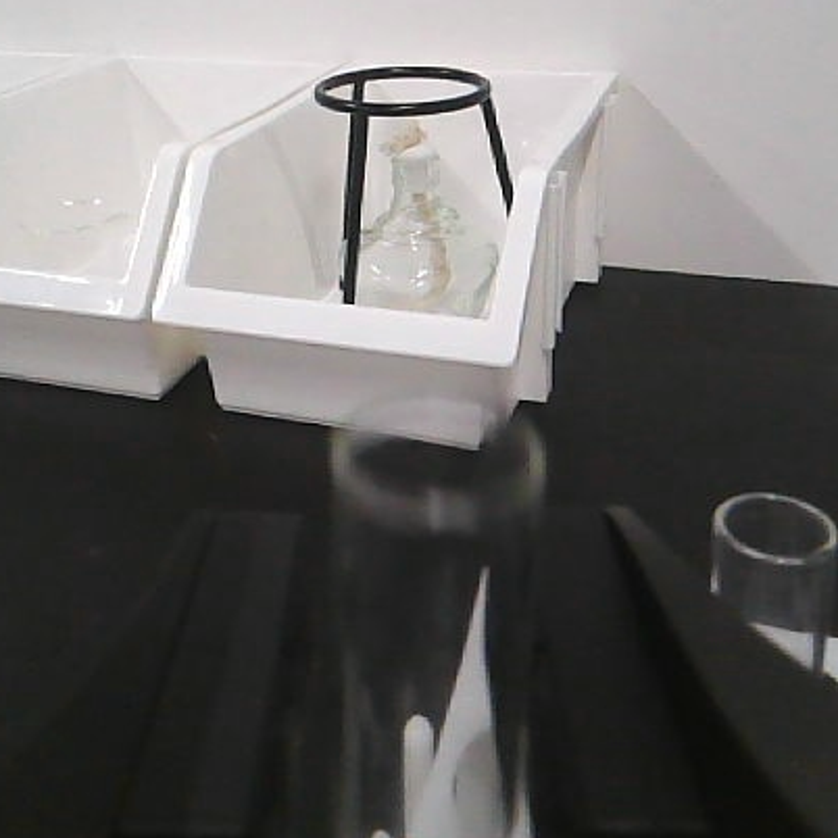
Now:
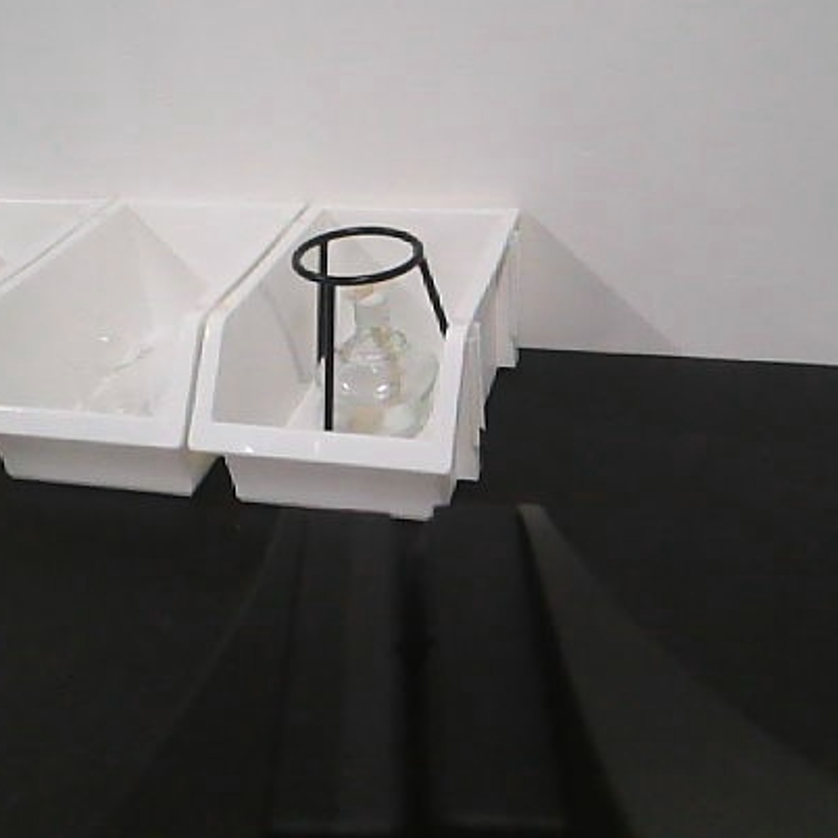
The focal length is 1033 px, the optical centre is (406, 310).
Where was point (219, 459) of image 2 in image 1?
[200, 356]
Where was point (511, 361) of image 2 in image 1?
[592, 275]
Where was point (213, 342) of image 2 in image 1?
[198, 183]
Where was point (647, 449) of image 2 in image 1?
[781, 382]
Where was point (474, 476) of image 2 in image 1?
[541, 396]
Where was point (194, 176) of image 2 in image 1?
[206, 24]
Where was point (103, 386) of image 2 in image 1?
[68, 272]
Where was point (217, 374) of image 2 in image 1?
[200, 224]
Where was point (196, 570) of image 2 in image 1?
[147, 486]
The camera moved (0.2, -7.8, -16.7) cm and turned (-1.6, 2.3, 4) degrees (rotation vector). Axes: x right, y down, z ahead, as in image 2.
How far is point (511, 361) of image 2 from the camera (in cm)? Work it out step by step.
In image 1: (592, 275)
Lens distortion: small
Corrected for the turn = (592, 275) rotated by (1.6, -2.3, -4) degrees = (546, 235)
Disparity in y = 235 − 361 = -126 px
Pixels from centre = 235 − 310 = -75 px
Depth = (focal length × move down − pixels from centre × move ahead) / disparity = (1033 × (-7.8) − (-75) × (-16.7)) / (-126) = (-8057.4 − 1252.5) / (-126) = -9309.9 / (-126) = 73.9 cm
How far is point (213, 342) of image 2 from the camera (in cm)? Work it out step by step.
In image 1: (198, 183)
Lens distortion: small
Corrected for the turn = (198, 183) rotated by (1.6, -2.3, -4) degrees = (144, 169)
Disparity in y = 169 − 342 = -173 px
Pixels from centre = 169 − 310 = -141 px
Depth = (focal length × move down − pixels from centre × move ahead) / disparity = (1033 × (-7.8) − (-141) × (-16.7)) / (-173) = (-8057.4 − 2354.7) / (-173) = -10412.1 / (-173) = 60.2 cm
